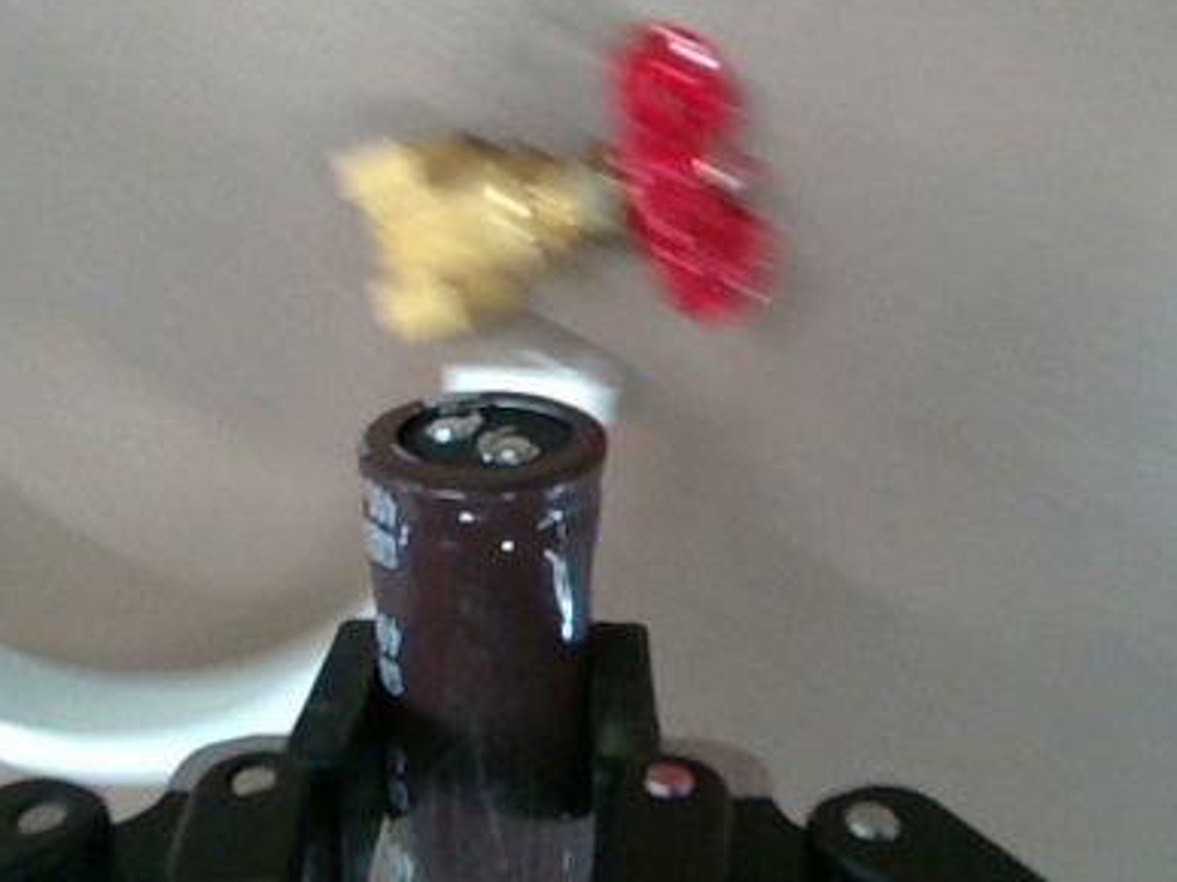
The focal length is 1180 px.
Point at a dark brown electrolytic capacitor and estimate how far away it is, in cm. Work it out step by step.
Position in the image: (482, 485)
Endpoints: (381, 661), (585, 661)
Apparent size = 585 - 381 = 204 px
Actual size ≈ 2.4 cm
Depth = focal length * actual size / apparent size = 1180 * 2.4 / 204 = 13.9 cm
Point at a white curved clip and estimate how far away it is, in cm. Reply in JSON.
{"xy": [28, 713], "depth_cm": 24.3}
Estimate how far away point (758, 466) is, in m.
0.240
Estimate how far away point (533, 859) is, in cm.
14.2
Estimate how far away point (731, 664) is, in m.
0.248
